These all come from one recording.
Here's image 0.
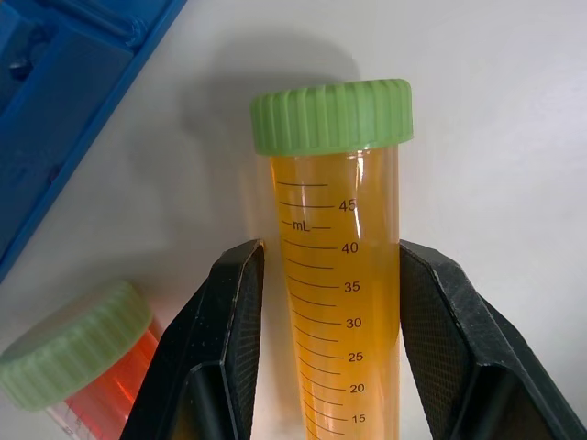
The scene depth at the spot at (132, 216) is 4.2 inches.
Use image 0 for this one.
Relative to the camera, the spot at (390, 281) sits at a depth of 3.5 inches.
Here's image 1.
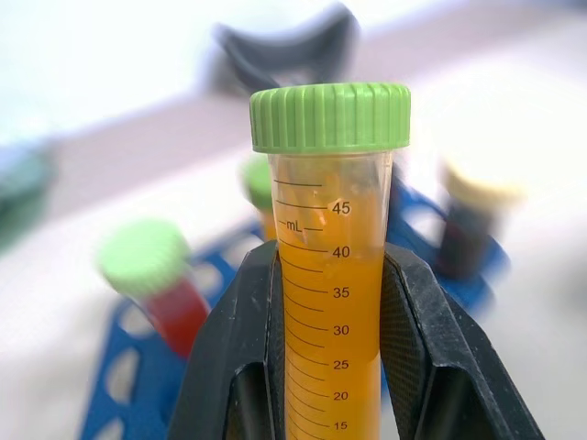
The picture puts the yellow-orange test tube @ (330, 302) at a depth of 3.2 inches.
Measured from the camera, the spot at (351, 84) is 2.6 inches away.
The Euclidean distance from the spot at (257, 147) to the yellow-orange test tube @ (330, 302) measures 1.5 inches.
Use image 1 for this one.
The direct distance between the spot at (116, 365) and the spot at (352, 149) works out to 7.7 inches.
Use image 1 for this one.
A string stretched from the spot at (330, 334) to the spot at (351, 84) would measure 2.1 inches.
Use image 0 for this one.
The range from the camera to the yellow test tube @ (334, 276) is 3.3 inches.
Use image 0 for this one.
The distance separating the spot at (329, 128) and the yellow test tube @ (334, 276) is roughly 1.3 inches.
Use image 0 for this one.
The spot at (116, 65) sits 3.5 inches from the camera.
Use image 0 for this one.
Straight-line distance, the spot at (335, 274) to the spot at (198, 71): 2.5 inches.
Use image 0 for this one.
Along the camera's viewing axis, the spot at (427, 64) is 3.6 inches out.
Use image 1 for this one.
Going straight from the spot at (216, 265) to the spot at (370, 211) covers 7.5 inches.
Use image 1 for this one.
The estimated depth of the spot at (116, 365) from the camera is 7.9 inches.
